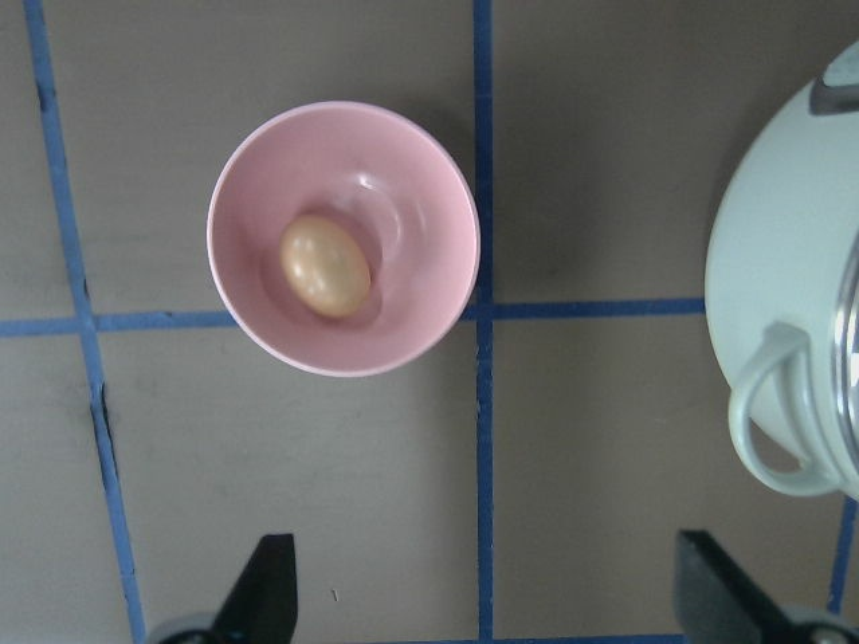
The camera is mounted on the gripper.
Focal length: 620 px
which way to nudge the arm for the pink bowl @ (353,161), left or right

I'd say left.

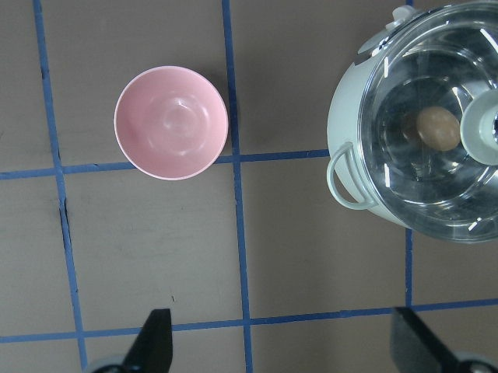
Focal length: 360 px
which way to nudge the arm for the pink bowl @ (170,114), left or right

I'd say left.

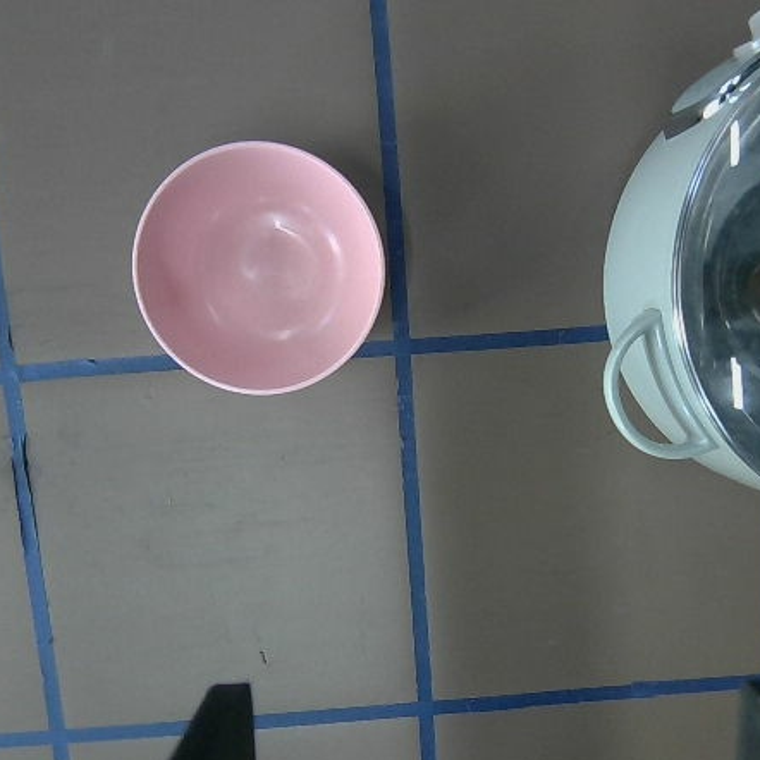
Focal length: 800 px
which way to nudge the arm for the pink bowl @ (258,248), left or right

I'd say left.

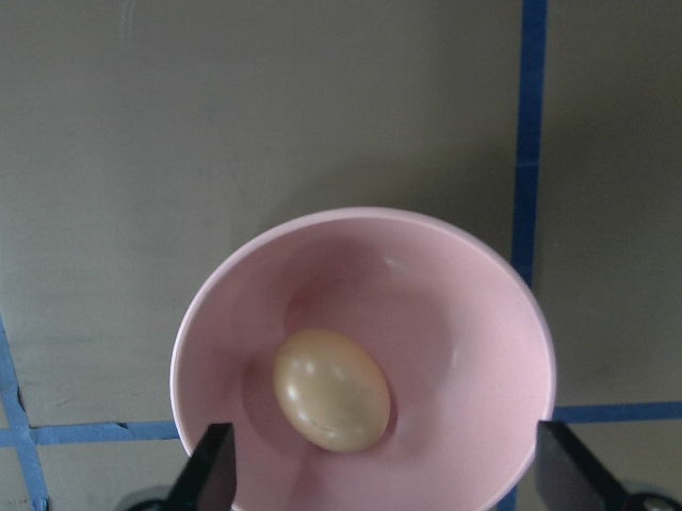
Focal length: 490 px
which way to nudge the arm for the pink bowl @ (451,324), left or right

I'd say right.

